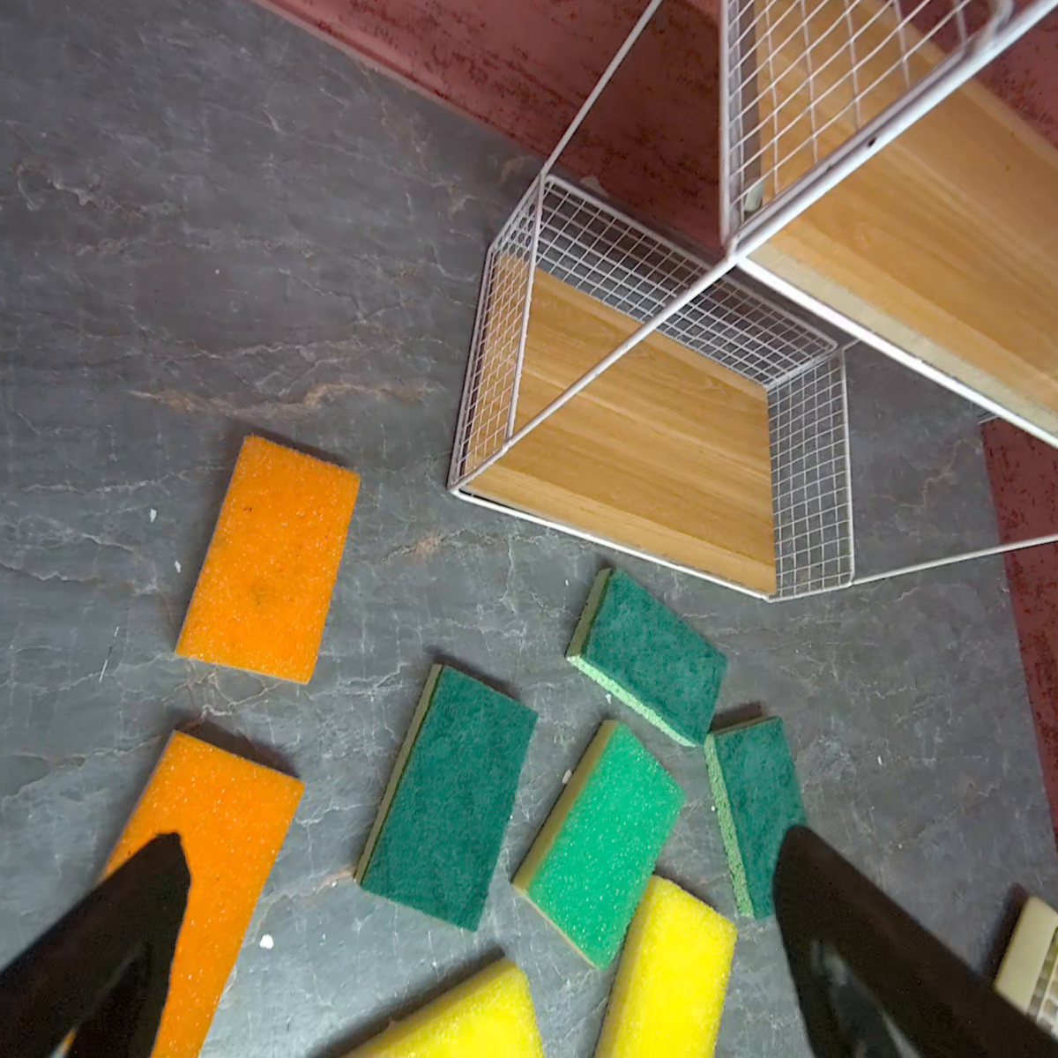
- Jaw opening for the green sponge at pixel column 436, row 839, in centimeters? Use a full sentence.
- The span of the green sponge at pixel column 436, row 839 from edge to edge is 7.3 cm.
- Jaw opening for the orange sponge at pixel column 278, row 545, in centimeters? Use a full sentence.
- The span of the orange sponge at pixel column 278, row 545 from edge to edge is 6.6 cm.
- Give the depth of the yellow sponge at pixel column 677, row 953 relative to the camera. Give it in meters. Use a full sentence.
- The range from the camera to the yellow sponge at pixel column 677, row 953 is 0.369 m.
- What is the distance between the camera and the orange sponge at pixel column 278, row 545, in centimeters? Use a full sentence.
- Relative to the camera, the orange sponge at pixel column 278, row 545 sits at a depth of 32.4 cm.
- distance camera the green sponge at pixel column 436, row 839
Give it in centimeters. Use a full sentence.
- In camera coordinates, the green sponge at pixel column 436, row 839 has a depth of 32.5 cm.
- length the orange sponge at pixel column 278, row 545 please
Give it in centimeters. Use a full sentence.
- The actual length of the orange sponge at pixel column 278, row 545 is close to 11.4 cm.
